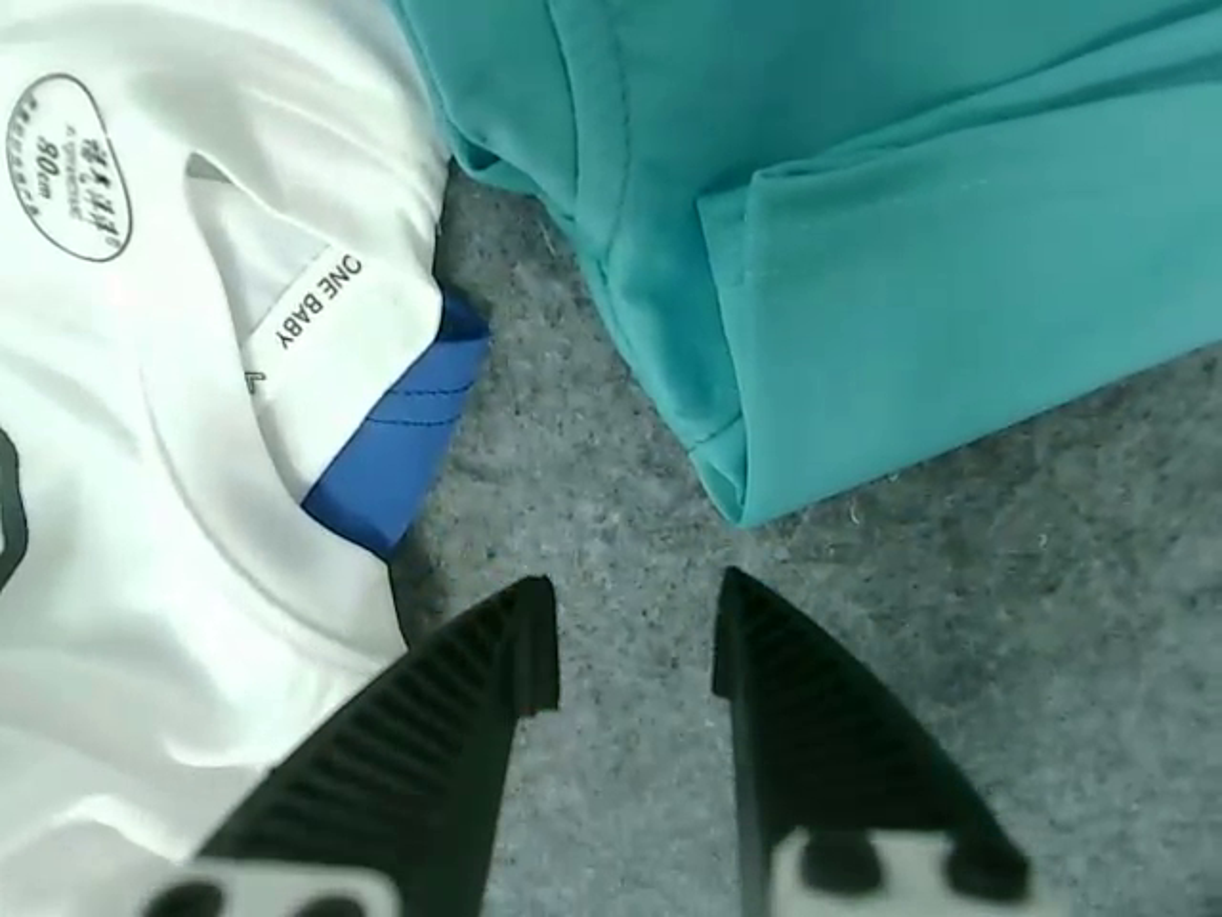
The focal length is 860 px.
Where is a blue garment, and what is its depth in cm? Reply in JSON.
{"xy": [405, 436], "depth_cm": 17.1}
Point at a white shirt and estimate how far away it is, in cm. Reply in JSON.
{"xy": [174, 383], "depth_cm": 16.0}
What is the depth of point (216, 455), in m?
0.16
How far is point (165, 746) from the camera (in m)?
0.16
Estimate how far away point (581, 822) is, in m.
0.23
